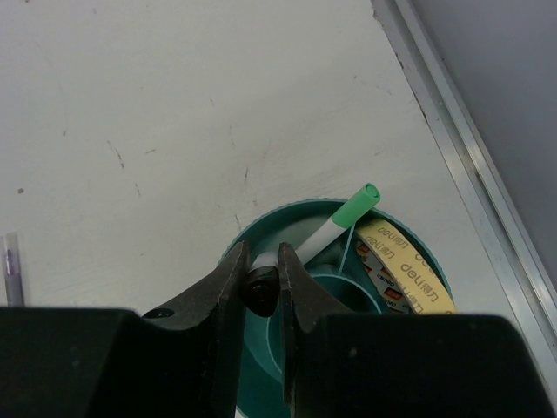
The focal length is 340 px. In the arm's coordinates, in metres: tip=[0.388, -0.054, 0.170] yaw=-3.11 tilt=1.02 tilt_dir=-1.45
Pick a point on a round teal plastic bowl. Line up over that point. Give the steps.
Round teal plastic bowl: at (337, 269)
Spot straight below the gripper: (264, 252)
Offset right in the image: about 0.033 m
Offset up in the image: about -0.009 m
Image right, in the arm's axes = (cos(yaw), sin(yaw)) = (cos(-3.11), sin(-3.11)) = (-1.000, -0.032)
Image up, in the arm's axes = (-sin(yaw), cos(yaw)) = (0.032, -1.000)
Move = offset right * image right + offset up * image up = 0.033 * (-1.000, -0.032) + (-0.009) * (0.032, -1.000) = (-0.033, 0.008) m
Target = tip + move = (0.388, -0.054) + (-0.033, 0.008) = (0.355, -0.046) m
Distance to move = sqrt((-0.033)^2 + 0.008^2) = 0.034 m
Lined up already (within 0.02 m)? 0.034 >= 0.02, so no
